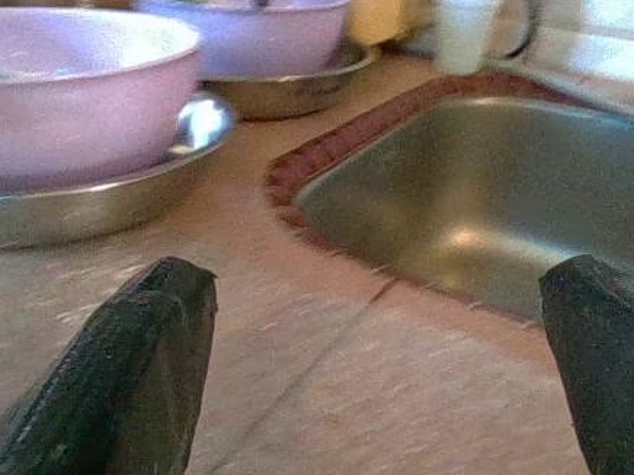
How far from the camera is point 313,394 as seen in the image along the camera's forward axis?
0.16 meters

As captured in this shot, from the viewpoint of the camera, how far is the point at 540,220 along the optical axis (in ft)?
1.62

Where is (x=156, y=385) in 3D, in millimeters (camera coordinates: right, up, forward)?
(-19, -18, 71)

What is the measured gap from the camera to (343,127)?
36.2 centimetres

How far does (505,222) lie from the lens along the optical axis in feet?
1.65

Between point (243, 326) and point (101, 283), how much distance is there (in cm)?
5.6

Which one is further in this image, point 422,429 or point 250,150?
point 250,150

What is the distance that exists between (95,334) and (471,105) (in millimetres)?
437

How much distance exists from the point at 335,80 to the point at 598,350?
0.981 feet

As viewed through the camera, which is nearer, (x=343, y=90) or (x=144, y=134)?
(x=144, y=134)

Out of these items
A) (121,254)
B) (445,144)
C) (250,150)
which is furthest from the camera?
(445,144)

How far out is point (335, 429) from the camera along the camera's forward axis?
0.15m

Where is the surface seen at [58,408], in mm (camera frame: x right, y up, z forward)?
(-27, -18, 61)

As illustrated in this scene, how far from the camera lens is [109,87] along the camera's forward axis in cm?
18.8

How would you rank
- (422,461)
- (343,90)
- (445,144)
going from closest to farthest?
(422,461), (343,90), (445,144)

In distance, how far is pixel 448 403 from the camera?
160 mm

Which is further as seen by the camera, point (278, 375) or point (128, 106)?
point (128, 106)

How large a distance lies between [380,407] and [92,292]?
4.19 inches

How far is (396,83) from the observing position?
1.482ft

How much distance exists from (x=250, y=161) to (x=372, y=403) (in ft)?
0.56

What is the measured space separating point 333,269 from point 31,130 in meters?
0.11

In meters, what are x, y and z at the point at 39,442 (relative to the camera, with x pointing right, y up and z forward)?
(-0.027, -0.020, 0.058)

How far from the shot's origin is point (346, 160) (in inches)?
13.61
